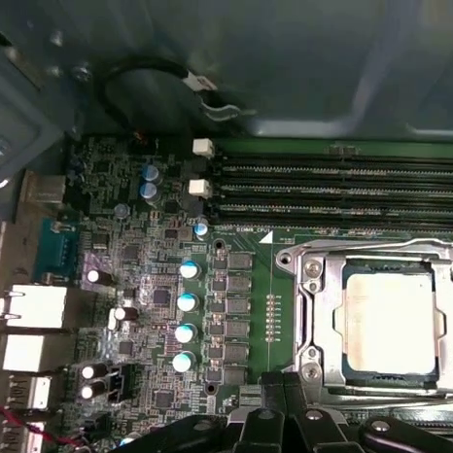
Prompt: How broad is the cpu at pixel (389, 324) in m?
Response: 0.04

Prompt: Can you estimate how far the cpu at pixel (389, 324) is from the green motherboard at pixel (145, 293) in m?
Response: 0.11

